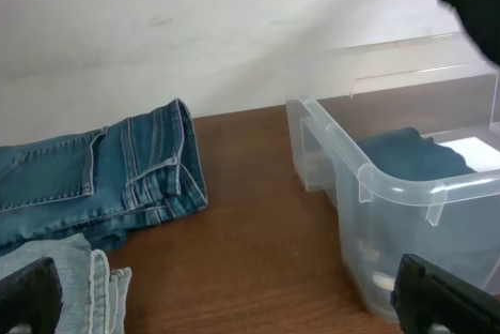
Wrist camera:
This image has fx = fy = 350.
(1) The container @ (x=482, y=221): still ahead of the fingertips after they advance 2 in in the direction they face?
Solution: Yep.
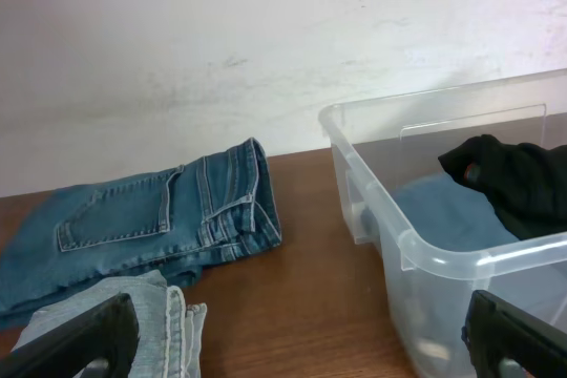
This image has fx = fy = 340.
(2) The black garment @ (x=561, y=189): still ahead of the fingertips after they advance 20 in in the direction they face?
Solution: Nope.
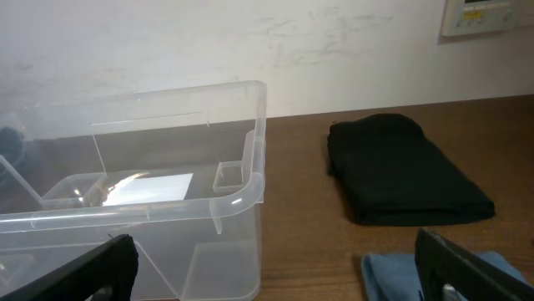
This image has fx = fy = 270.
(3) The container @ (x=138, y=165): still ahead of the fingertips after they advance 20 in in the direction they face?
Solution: Nope.
